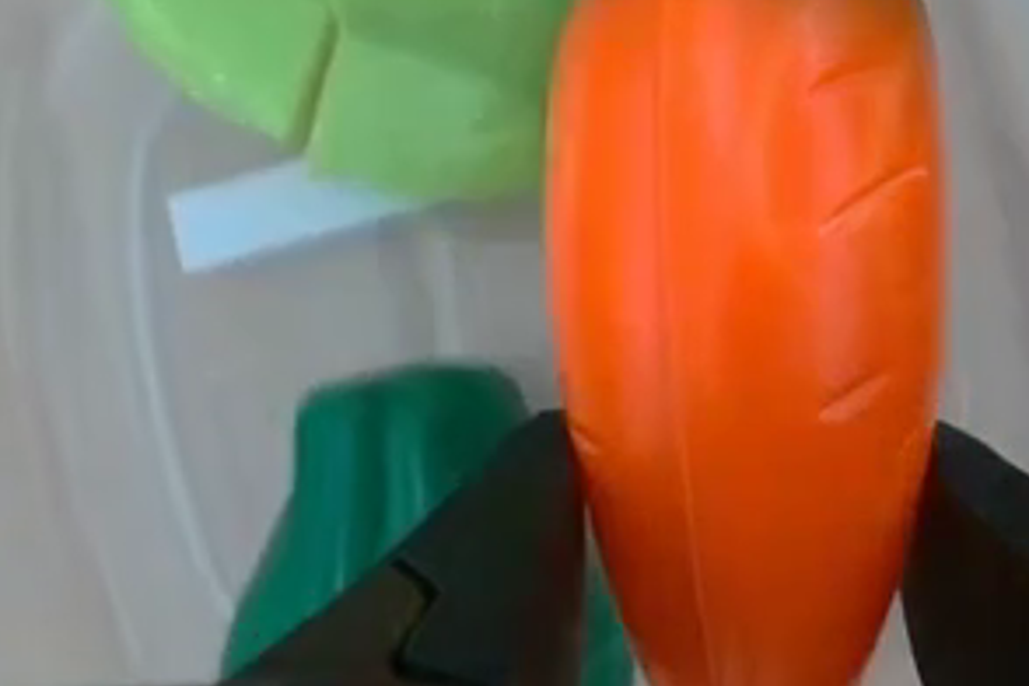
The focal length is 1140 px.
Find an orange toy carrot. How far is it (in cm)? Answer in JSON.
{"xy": [747, 222], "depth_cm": 9.1}
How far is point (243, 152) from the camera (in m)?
0.174
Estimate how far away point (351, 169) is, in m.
0.139
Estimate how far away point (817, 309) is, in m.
0.092
